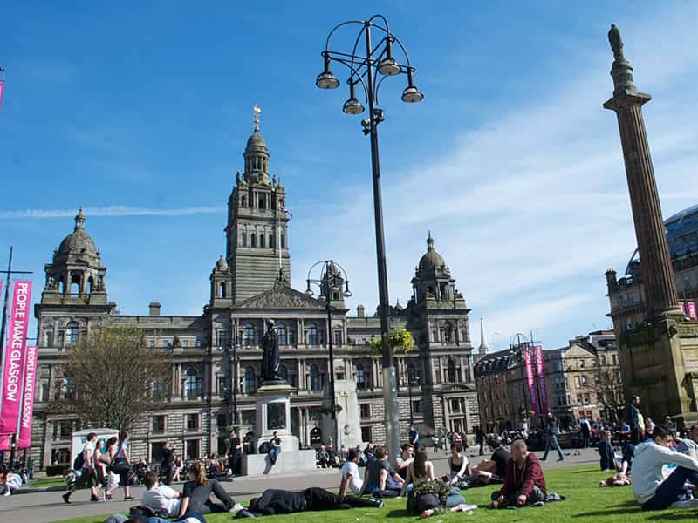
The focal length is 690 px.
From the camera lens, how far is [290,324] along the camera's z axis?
7644cm

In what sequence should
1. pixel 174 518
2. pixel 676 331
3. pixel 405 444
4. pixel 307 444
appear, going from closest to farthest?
1. pixel 174 518
2. pixel 405 444
3. pixel 676 331
4. pixel 307 444

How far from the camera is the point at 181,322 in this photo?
75.9 meters

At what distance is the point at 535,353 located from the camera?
56.5m

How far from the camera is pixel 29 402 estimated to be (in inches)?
1825

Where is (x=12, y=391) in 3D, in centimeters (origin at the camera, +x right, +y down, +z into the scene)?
(-1585, 631, 3674)

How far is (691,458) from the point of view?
7.46 meters

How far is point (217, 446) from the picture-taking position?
235ft

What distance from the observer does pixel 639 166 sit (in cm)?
2084

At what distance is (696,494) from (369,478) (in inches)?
252

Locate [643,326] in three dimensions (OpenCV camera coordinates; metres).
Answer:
(8.78, 1.95, 19.35)

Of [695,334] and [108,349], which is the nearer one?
[695,334]

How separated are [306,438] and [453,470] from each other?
194 ft

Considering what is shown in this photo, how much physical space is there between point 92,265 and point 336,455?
1965 inches

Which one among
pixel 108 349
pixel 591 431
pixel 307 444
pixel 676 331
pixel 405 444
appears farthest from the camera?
pixel 307 444

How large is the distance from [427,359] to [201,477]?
229 feet

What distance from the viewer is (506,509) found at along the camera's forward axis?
9112mm

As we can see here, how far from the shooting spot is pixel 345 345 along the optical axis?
255 ft

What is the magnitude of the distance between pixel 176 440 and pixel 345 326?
20530 mm

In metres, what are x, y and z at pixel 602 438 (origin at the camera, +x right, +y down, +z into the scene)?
(5.85, 4.10, 15.11)

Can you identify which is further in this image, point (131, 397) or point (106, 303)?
point (106, 303)

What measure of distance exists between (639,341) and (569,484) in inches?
324

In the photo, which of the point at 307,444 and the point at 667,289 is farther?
the point at 307,444
